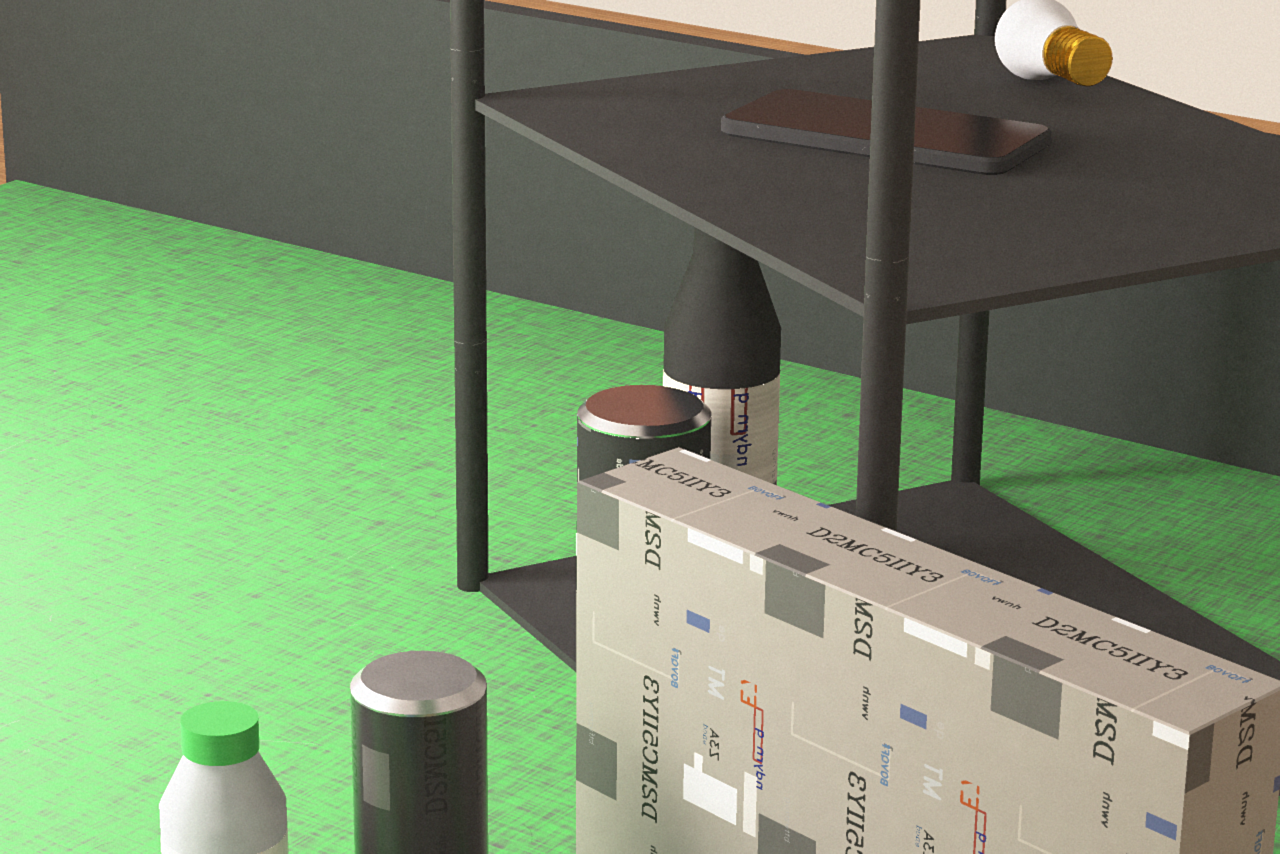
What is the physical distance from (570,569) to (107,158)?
0.78 metres

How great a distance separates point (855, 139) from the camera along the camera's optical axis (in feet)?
4.49

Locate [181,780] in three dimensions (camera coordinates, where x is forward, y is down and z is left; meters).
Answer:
(1.142, 0.137, 0.177)

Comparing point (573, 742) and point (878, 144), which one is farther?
point (573, 742)

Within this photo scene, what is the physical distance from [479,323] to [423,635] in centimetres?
16.1

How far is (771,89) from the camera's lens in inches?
58.43

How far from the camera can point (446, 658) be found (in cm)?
116.3

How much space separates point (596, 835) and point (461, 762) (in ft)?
0.35

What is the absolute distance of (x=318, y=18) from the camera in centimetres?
204.5

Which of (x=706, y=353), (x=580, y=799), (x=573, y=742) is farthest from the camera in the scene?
(x=706, y=353)

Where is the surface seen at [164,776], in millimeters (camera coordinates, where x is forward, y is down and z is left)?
(1355, 160, 218)

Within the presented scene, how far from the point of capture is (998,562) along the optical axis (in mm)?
1583

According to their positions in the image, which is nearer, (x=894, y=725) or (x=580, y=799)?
(x=894, y=725)

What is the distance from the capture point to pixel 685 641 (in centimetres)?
115.4

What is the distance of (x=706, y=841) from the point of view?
1174mm

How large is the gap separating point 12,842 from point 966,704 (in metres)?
0.47

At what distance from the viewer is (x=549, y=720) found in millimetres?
1413
